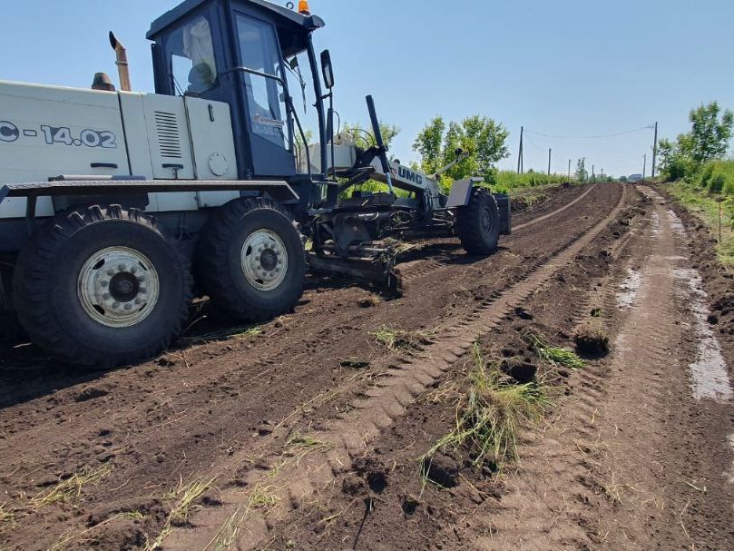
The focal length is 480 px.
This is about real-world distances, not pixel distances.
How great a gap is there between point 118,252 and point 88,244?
0.79 ft

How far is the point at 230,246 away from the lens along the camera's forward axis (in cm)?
457

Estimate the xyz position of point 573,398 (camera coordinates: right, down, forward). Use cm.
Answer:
(137, 82, 325)

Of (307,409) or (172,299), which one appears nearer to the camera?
(307,409)

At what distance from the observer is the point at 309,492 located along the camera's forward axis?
220 centimetres

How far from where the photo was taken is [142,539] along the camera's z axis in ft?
6.19

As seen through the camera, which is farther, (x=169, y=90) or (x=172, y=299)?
(x=169, y=90)

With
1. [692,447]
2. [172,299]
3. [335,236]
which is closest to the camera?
[692,447]

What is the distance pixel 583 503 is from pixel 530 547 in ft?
1.45

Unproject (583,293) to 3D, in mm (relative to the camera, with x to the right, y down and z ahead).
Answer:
(2703, 226, 6140)

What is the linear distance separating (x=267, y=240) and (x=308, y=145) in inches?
72.5

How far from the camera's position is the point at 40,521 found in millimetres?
1978

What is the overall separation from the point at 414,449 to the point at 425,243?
823 cm

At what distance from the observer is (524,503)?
2220 mm

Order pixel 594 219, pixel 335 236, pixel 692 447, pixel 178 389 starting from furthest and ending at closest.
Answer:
pixel 594 219 > pixel 335 236 > pixel 178 389 > pixel 692 447

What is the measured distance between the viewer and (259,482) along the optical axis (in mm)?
2253

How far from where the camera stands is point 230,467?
238cm

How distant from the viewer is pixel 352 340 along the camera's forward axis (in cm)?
428

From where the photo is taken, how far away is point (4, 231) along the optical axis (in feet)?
12.0

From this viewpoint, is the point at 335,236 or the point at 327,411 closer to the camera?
the point at 327,411

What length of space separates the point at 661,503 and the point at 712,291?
5.01 meters

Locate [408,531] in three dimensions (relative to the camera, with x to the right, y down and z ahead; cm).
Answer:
(17, 106, 199)

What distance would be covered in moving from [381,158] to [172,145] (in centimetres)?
397
